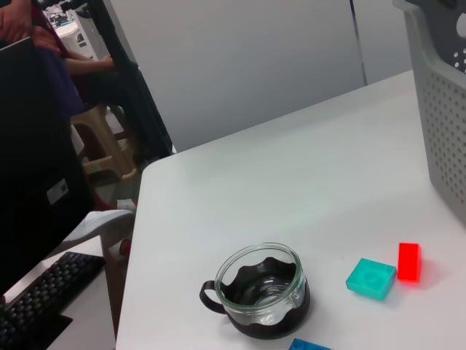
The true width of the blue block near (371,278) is 3 centimeters.
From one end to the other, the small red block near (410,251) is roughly 3 centimeters.
